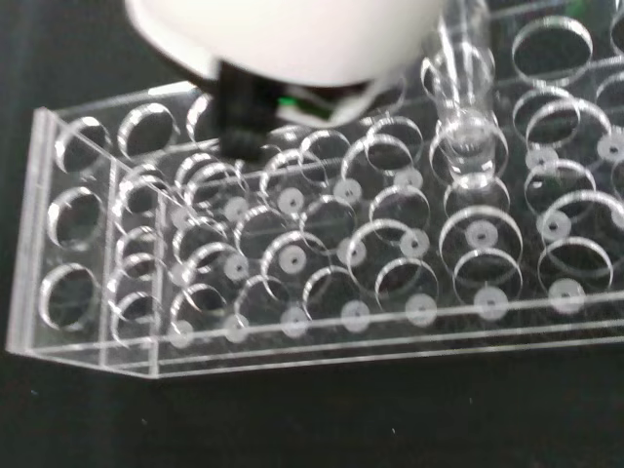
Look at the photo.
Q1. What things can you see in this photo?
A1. A clear rack, a glass tube, part of a white gripper

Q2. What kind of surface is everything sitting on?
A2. A dark, black surface

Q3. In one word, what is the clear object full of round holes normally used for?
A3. Holding

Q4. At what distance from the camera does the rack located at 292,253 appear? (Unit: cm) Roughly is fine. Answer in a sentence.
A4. The rack located at 292,253 is at a depth of 24 cm.

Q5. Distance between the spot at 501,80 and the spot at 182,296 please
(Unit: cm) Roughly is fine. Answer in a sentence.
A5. The distance separating the spot at 501,80 and the spot at 182,296 is roughly 16 cm.

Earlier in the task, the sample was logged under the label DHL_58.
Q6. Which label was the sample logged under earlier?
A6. DHL_58

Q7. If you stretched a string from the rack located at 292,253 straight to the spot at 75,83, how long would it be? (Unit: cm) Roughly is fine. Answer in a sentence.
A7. distance from the rack located at 292,253 to the spot at 75,83 is roughly 16 cm

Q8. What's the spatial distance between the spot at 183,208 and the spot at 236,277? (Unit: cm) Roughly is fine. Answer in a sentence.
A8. distance from the spot at 183,208 to the spot at 236,277 is roughly 4 cm

